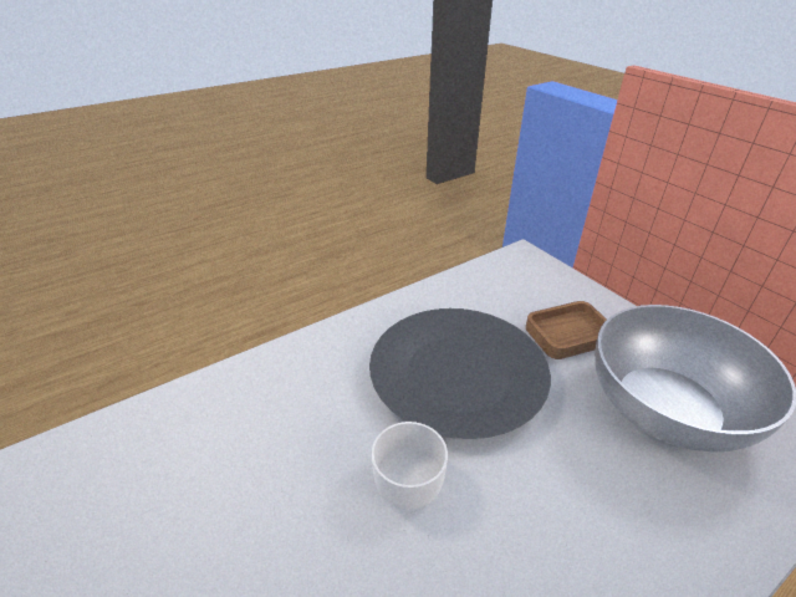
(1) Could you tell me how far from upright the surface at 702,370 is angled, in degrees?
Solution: 50°.
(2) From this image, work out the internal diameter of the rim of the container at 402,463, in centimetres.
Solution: 7.1 centimetres.
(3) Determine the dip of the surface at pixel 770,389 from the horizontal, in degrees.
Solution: 73°.
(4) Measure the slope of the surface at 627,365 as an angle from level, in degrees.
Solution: 36°.
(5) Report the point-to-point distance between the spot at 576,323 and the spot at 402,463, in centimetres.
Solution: 33.7 centimetres.
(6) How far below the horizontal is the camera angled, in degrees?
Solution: 38°.
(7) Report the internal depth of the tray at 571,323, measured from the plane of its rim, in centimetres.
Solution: 1.5 centimetres.
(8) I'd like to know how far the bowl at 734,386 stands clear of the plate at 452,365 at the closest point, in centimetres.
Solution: 5.3 centimetres.
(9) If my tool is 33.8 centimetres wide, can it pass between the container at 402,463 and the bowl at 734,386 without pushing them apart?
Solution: No.
